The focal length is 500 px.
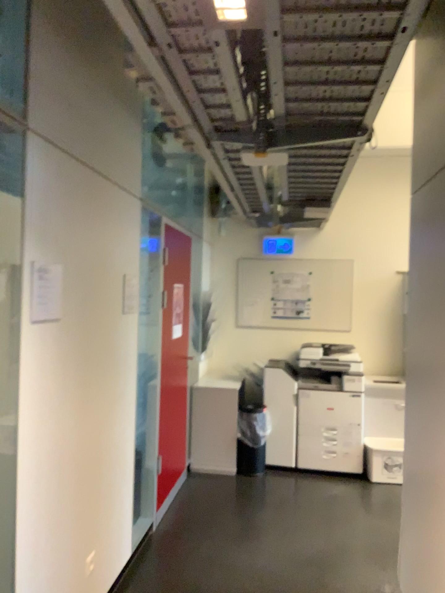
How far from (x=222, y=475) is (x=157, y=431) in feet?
4.38

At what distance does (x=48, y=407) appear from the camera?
1.88 meters

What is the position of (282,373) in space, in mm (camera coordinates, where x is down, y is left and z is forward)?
(799, -589, 4812)

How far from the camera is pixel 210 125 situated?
2.10 meters

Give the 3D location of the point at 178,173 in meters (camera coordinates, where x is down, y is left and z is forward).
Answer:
(-1.12, 0.41, 4.79)

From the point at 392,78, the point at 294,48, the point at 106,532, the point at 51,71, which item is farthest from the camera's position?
the point at 106,532

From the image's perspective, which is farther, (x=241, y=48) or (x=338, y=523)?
(x=338, y=523)

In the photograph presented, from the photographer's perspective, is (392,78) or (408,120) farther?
(408,120)

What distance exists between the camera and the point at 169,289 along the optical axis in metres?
3.50

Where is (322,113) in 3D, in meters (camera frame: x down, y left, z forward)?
(-0.68, -0.39, 1.92)

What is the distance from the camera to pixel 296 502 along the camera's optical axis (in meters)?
3.90

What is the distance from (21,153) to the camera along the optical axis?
67.3 inches

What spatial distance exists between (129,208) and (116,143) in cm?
40

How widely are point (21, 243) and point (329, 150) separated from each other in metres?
1.45

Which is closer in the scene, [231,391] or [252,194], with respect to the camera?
[252,194]

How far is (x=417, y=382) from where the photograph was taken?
8.26ft

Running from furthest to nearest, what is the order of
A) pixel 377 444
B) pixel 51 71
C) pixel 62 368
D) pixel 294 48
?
pixel 377 444 > pixel 62 368 > pixel 51 71 > pixel 294 48

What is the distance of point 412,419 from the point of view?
8.26 feet

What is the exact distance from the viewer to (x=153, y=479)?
3389mm

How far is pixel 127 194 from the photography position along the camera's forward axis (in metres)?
2.76

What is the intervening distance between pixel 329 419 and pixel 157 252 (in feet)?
7.64

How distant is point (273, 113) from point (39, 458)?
62.3 inches

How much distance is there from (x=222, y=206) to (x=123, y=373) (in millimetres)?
2143
